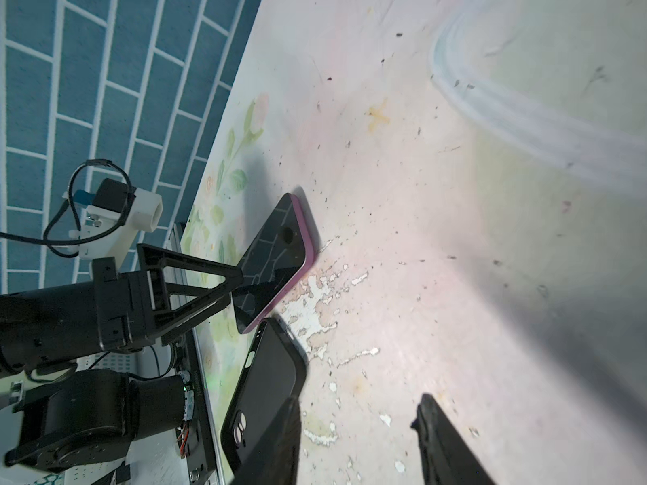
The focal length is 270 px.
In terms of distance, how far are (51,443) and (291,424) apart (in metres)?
0.336

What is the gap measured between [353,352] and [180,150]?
45.3 cm

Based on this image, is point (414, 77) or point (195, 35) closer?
point (414, 77)

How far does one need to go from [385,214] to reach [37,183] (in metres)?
0.527

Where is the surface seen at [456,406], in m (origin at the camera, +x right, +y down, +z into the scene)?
(0.067, 0.077, 0.128)

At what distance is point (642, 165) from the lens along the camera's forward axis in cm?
8.8

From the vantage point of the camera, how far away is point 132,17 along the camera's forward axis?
0.376m

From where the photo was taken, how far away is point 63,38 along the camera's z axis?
0.367 m

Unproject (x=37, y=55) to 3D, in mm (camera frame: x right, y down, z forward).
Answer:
(-327, -201, 369)

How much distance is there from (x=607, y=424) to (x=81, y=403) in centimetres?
42.3

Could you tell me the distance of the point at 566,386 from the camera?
0.096m

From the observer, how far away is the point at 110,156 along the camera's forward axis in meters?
0.461

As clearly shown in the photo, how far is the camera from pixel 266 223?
274mm

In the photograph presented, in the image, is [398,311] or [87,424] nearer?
[398,311]

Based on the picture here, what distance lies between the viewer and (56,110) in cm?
40.5

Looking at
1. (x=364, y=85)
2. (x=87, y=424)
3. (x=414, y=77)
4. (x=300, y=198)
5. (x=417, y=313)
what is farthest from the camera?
(x=87, y=424)

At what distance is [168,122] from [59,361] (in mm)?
357

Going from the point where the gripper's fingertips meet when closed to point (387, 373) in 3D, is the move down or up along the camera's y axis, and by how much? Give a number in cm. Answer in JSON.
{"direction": "down", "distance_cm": 2.1}

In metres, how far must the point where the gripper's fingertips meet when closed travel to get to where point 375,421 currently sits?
0.091

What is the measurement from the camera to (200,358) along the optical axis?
40.0cm

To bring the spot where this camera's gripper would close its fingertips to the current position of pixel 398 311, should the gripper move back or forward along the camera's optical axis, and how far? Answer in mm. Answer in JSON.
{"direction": "forward", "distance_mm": 69}

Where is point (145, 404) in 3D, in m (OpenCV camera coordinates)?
(-0.210, 0.182, 0.346)

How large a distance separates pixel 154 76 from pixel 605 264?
0.520m

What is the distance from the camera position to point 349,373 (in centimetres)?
18.5

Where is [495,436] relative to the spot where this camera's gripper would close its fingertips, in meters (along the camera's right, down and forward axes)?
(0.069, 0.029, 0.022)

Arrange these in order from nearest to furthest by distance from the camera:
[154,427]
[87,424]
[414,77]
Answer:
[414,77] → [87,424] → [154,427]

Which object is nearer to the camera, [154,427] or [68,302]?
[68,302]
